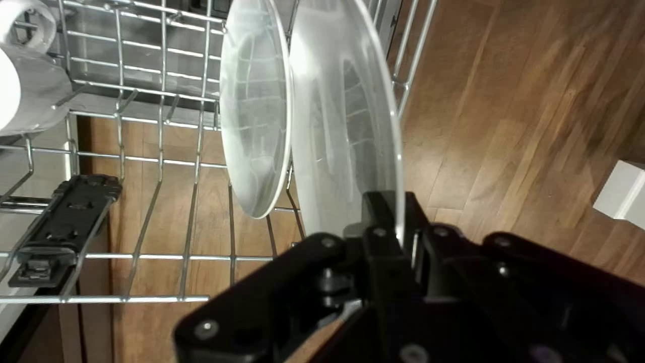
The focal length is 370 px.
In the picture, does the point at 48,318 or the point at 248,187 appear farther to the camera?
the point at 48,318

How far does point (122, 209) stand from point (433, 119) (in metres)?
0.960

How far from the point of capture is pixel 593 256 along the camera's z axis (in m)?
1.602

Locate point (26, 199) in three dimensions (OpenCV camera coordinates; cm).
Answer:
(-30.7, 1.8, 38.0)

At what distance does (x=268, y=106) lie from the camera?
30.1cm

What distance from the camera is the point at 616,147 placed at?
1.360 m

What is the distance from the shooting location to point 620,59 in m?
1.199

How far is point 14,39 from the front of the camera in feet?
0.950

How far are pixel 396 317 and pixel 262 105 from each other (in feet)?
0.874

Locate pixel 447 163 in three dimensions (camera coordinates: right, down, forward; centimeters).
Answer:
(40.6, -6.2, 122.9)

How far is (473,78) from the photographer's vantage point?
44.03 inches

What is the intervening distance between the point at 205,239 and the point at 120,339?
0.501 m

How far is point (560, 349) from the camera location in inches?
2.76

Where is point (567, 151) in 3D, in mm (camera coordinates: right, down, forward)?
(866, -110, 1320)

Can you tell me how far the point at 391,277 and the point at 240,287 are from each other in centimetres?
4.0

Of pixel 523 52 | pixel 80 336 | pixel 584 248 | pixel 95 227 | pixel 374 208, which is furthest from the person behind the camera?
pixel 584 248

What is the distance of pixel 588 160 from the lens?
1.357 meters

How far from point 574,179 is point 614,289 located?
60.86 inches

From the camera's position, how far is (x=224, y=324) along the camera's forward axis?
0.280ft

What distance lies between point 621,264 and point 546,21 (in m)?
1.228

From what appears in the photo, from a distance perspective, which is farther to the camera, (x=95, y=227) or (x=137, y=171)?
(x=137, y=171)

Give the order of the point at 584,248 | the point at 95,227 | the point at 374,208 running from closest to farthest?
the point at 374,208 → the point at 95,227 → the point at 584,248

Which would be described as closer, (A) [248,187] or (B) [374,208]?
(B) [374,208]
